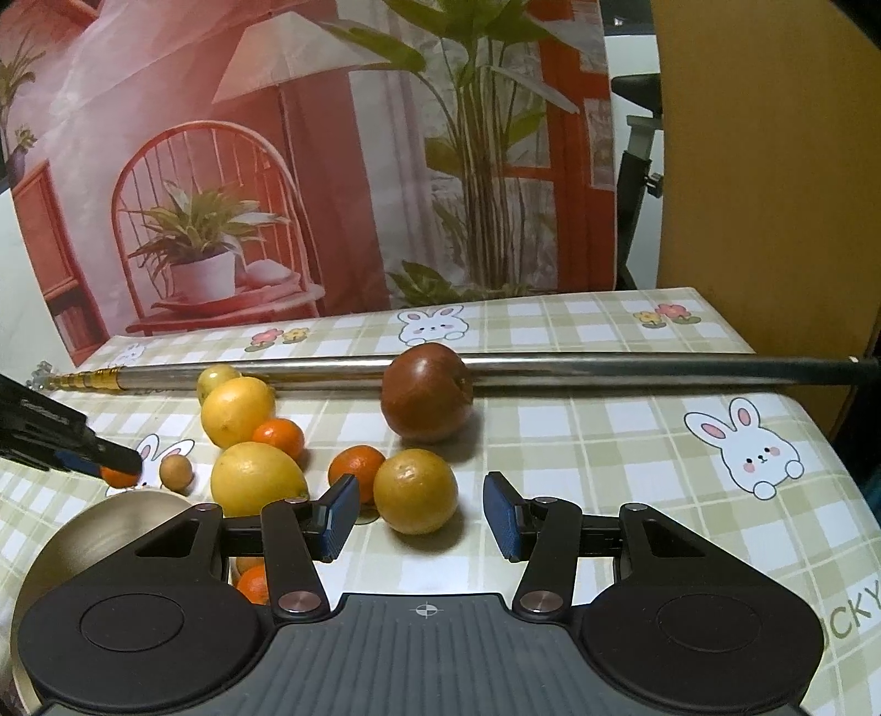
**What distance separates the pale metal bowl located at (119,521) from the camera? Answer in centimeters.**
roughly 22.6 cm

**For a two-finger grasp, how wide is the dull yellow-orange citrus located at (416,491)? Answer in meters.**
roughly 0.045 m

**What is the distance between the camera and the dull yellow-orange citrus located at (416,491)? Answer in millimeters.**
roughly 201 mm

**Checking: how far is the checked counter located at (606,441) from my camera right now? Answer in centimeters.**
roughly 25.4 cm

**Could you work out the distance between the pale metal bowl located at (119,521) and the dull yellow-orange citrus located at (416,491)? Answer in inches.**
roughly 8.8 in

